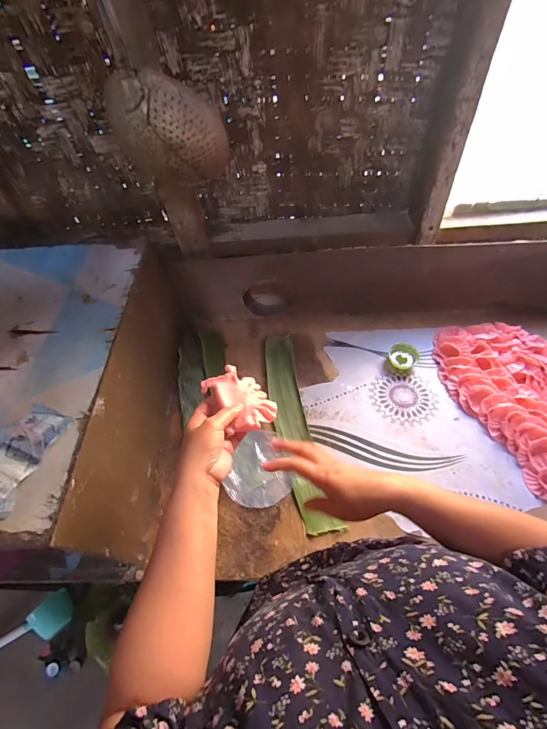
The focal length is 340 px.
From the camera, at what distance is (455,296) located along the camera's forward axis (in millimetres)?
855

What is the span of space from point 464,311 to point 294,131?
0.584 metres

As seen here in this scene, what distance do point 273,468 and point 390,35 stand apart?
2.341 ft

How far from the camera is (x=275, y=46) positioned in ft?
1.896

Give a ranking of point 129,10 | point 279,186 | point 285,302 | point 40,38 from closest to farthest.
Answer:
point 129,10 < point 40,38 < point 279,186 < point 285,302

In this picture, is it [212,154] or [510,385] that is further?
[510,385]

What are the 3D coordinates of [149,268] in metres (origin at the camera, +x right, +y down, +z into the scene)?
(-0.236, -0.184, 0.642)

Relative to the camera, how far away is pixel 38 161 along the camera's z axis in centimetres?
70.9

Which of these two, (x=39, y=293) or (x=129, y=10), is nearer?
(x=129, y=10)

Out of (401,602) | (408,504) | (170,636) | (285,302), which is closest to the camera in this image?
(401,602)

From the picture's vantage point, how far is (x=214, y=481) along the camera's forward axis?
1.221 feet

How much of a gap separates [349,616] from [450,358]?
586 millimetres

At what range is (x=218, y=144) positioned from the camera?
516 mm

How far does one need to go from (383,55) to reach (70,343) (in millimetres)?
708

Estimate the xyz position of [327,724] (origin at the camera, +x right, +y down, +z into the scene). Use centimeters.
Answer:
(3.1, 20.7, 19.4)

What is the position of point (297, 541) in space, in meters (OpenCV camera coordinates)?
(0.039, 0.288, 0.549)

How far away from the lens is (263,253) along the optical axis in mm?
798

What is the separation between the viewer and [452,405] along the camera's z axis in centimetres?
66.9

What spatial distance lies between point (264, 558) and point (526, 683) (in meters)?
0.415

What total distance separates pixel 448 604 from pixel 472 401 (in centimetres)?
50.5

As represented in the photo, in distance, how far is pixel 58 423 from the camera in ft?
1.405

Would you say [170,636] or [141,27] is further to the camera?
[141,27]

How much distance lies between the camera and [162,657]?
277 mm
